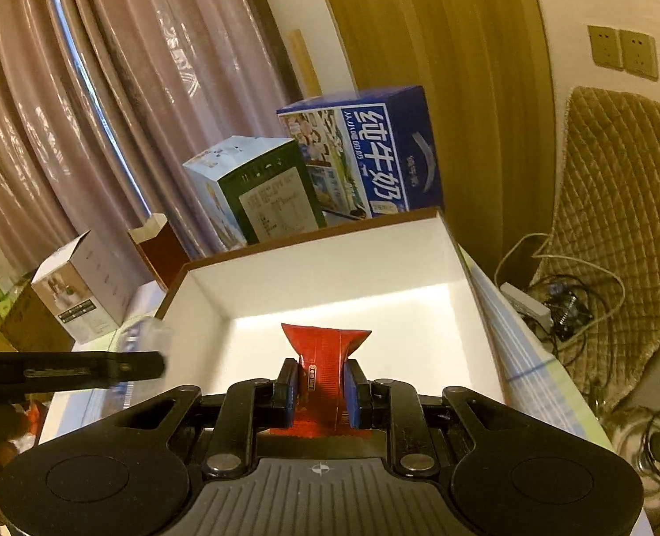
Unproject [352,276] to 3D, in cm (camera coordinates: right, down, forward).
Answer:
(2.9, 1.1, 41.8)

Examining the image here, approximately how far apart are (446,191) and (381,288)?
14.49 inches

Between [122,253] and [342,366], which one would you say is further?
[122,253]

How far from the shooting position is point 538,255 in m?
0.780

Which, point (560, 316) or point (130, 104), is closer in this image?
point (560, 316)

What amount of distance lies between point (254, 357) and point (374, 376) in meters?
0.164

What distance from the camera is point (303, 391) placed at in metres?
0.121

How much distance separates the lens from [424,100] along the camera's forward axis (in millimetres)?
431

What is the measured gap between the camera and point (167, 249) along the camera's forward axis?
20.56 inches

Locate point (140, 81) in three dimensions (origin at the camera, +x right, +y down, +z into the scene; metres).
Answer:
(-0.760, -0.779, 1.029)

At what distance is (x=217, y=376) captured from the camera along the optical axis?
40.5cm

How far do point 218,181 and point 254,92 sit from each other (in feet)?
3.435

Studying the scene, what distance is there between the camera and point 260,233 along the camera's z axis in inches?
17.99

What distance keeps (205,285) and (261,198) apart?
14.5 cm

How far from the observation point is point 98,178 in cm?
117.7

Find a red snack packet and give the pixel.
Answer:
[323,349]

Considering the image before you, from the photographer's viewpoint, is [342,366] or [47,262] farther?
[47,262]

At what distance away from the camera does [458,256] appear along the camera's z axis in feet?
0.961
